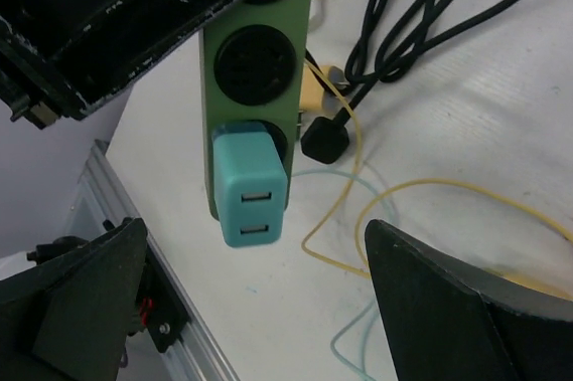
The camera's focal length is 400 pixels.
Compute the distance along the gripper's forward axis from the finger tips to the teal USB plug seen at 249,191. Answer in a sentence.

Projected onto the approach axis, the distance from the fingertips to the teal USB plug seen at 249,191 comes to 1.4 centimetres.

